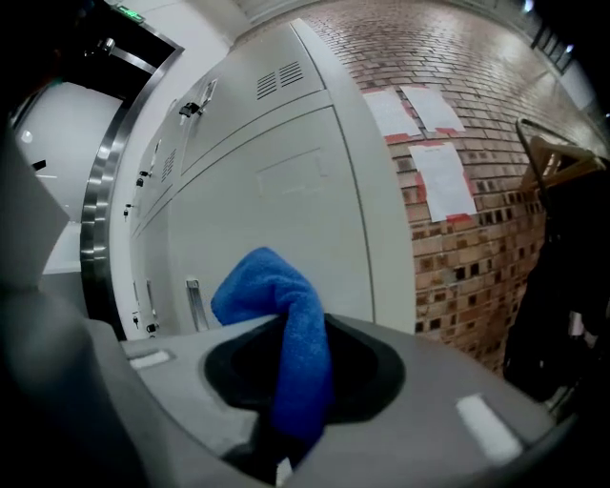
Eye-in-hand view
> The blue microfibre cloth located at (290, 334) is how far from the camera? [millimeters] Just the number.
84
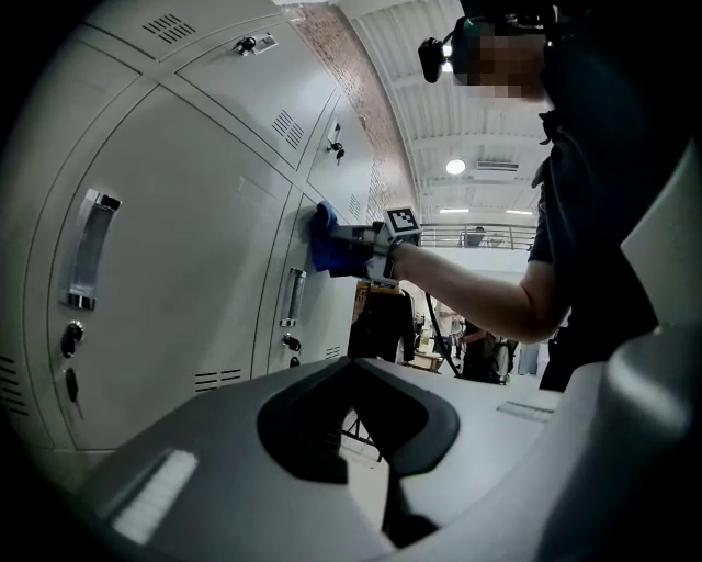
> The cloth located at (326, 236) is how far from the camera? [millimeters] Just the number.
336
